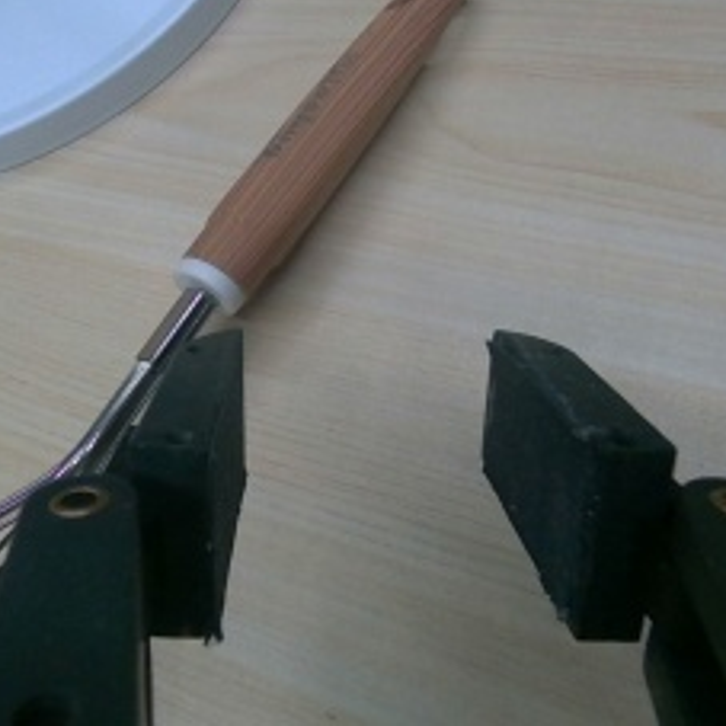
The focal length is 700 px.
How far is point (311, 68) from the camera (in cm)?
20.5
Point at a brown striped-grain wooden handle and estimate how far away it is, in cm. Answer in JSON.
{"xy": [276, 199], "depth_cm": 16.1}
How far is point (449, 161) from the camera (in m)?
0.178
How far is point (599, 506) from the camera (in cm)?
7.0
